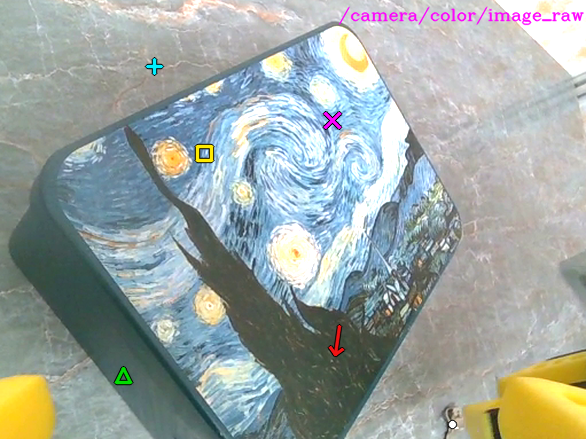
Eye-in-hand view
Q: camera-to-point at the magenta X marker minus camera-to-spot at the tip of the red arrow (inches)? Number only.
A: 1.3
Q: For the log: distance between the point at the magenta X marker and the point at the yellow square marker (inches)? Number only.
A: 2.7
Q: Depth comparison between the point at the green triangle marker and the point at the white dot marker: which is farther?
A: point at the white dot marker
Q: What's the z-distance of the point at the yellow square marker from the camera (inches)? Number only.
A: 5.8
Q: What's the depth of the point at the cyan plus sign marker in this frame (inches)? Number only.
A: 9.2
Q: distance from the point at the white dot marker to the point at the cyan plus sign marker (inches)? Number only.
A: 11.8
